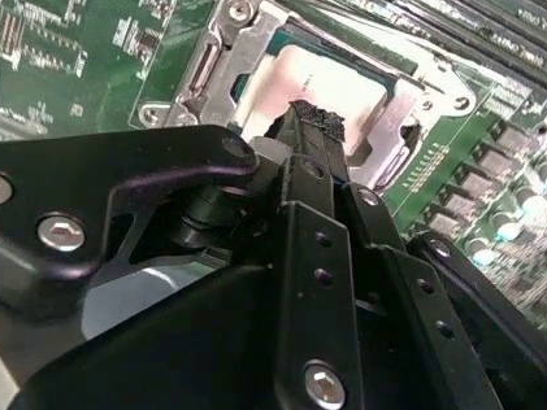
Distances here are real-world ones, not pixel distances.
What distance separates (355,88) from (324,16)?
25 mm

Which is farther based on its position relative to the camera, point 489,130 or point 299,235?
point 489,130

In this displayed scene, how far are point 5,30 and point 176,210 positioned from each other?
11.2 centimetres

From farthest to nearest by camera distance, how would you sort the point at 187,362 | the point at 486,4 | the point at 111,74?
the point at 111,74, the point at 486,4, the point at 187,362

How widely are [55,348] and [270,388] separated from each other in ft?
0.09

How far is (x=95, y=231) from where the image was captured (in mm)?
73

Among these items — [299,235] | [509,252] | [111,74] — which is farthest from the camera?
[509,252]

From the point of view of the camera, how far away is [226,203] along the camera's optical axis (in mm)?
108

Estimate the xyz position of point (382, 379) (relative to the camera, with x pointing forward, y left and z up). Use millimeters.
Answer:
(80, -16, -26)

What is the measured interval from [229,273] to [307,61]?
0.10 m

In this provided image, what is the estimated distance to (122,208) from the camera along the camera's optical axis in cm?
8.7

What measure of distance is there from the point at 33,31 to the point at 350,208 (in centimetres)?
12.5

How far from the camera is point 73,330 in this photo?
0.07 meters

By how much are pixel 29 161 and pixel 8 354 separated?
1.10 inches

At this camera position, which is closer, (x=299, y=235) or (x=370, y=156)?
(x=299, y=235)

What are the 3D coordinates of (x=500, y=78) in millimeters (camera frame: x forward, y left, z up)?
(169, -76, 42)

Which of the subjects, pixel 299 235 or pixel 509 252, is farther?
pixel 509 252

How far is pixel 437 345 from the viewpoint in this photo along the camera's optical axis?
0.08m

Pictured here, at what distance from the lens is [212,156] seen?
10.3 centimetres

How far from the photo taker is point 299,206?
9.8cm

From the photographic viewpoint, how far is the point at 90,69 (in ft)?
0.58

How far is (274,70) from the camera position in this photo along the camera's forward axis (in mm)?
165

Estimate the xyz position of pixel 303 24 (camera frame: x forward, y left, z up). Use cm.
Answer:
(15.9, -0.9, 5.7)
